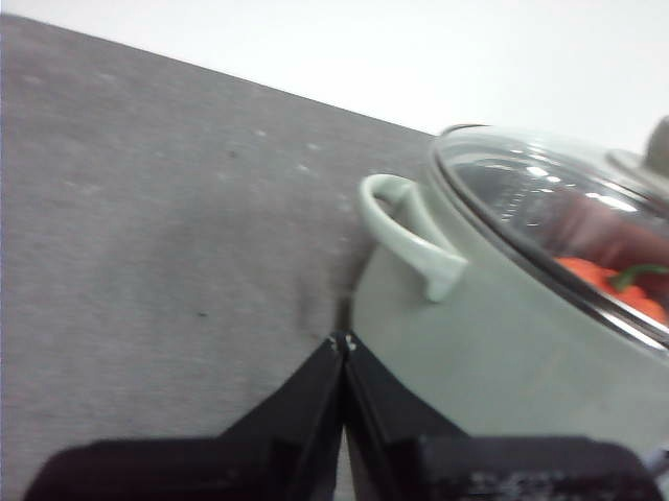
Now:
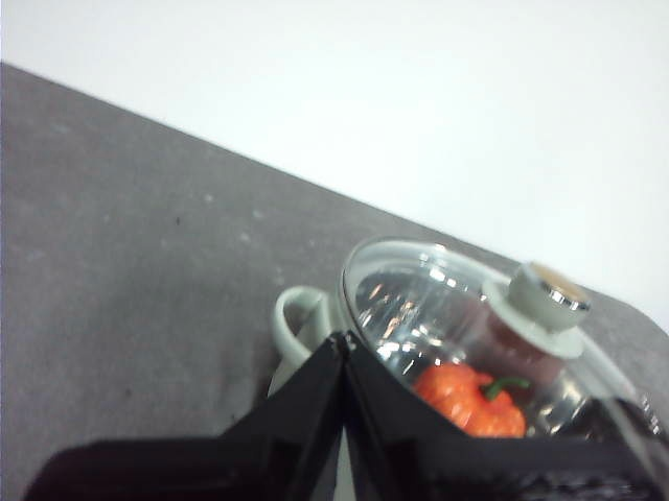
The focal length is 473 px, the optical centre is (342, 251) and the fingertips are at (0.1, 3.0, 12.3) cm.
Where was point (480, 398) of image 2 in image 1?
[610, 289]
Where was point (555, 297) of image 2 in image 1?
out of view
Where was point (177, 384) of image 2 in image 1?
[252, 306]
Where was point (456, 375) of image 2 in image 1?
[577, 267]
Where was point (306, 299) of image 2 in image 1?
[393, 186]
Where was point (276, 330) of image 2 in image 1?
[367, 213]
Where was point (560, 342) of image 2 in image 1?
out of view
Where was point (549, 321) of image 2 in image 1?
out of view
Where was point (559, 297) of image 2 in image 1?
out of view
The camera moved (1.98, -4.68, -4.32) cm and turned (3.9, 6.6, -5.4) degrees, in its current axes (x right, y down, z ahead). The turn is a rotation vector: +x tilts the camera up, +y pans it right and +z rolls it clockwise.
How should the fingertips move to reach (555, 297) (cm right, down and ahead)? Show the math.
Same point in image 1: out of view, so can't triangulate
Depth by eye ≈ 27.3 cm
Right of the camera = (x - centre x) * depth / focal length = (555 - 342) * 27.3 / 473 = 12.3 cm
Down from the camera = (y - centre y) * depth / focal length = (297 - 251) * 27.3 / 473 = 2.7 cm
Offset = (right, down, depth) - fingertips = (12.3, 2.7, 27.3) - (0.1, 3.0, 12.3) = (12.2, -0.3, 15.0) cm
Between the fingers? no
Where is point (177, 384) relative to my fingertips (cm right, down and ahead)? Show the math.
Same point in image 1: (252, 306)
Lens distortion: small
Without the rotation = (252, 306) rotated by (-3.9, -6.6, 5.4) degrees = (186, 329)
Parallax in y = 329 - 384 = -55 px
Pixels from centre = 329 - 251 = 78 px
Depth = (focal length * move down - pixels from centre * move ahead) / parallax = (473 * (-4.68) - 78 * (-4.32)) / (-55) = (-2213.64 - (-336.96)) / (-55) = -1876.68 / (-55) = 34.1 cm
Right of the camera = (x - centre x) * depth / focal length = (177 - 342) * 34.1 / 473 = -11.9 cm
Down from the camera = (y - centre y) * depth / focal length = (384 - 251) * 34.1 / 473 = 9.6 cm
Offset = (right, down, depth) - fingertips = (-11.9, 9.6, 34.1) - (0.1, 3.0, 12.3) = (-12.0, 6.6, 21.8) cm
Between the fingers? no
